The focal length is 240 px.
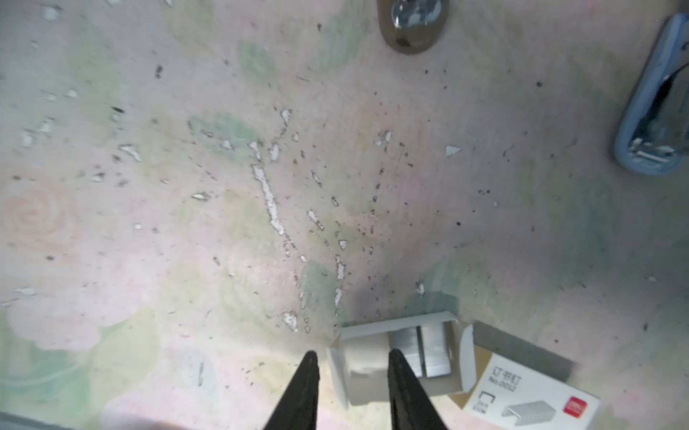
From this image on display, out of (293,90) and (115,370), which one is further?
(115,370)

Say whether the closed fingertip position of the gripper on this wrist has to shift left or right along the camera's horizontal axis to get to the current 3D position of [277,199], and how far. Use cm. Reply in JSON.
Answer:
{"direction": "left", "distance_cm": 3.4}

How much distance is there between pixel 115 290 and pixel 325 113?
0.444 feet

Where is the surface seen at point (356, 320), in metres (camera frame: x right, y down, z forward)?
(0.003, 0.045, 0.123)

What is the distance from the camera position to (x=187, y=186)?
0.380 ft

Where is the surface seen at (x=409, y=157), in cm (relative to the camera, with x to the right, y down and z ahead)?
(2.7, -2.9, 11.2)

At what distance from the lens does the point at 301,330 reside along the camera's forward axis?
124 millimetres

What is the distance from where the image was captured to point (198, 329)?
12.5 cm

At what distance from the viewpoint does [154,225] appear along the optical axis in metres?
0.12

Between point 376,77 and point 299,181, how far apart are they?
5.6 centimetres

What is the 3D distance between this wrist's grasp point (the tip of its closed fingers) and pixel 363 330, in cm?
2.3

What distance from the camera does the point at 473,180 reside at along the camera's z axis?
0.11 meters

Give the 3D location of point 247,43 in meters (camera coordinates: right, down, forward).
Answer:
(-0.045, -0.075, 0.107)

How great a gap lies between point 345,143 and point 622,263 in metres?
0.14

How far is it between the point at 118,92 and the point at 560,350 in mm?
242

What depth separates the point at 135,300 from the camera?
124 mm

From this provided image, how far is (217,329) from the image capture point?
0.411ft

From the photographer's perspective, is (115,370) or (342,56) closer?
(342,56)

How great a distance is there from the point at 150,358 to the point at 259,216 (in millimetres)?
94

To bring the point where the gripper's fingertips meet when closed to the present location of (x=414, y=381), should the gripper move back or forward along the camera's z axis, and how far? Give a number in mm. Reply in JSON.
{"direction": "back", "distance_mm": 18}

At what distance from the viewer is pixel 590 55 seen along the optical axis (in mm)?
104

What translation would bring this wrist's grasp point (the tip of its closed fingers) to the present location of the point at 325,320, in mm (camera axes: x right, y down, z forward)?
(-11, -5, 29)

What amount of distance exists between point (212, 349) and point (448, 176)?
0.14m

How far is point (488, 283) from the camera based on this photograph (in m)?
0.12
